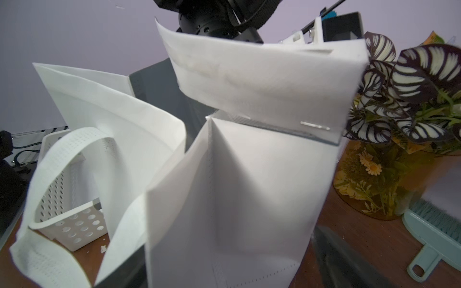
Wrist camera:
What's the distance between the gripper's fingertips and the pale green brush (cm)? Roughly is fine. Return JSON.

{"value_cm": 42}

